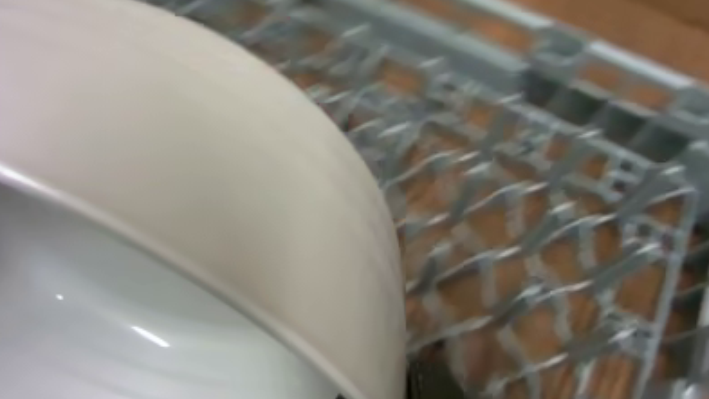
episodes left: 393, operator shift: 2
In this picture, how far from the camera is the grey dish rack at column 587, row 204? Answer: 407 mm
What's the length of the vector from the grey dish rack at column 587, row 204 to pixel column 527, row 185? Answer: 46 mm
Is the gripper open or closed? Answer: Can't tell; the fingers aren't clearly visible
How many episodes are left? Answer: There are 393 episodes left.
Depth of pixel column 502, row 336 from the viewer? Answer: 371 mm
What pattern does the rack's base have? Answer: It has an open, criss-cross lattice pattern.
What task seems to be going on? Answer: Loading or unloading a dish rack
